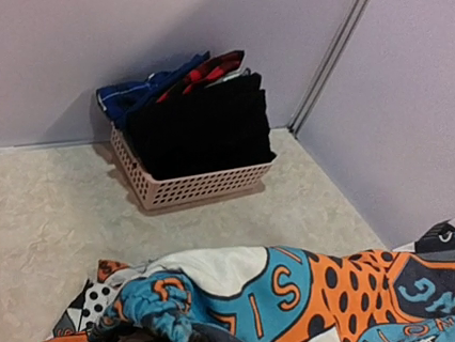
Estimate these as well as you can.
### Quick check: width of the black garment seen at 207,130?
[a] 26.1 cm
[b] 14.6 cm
b

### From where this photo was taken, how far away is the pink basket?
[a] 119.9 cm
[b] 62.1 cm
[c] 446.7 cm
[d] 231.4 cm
b

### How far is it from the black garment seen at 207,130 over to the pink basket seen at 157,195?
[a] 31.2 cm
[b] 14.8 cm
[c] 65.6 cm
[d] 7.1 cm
b

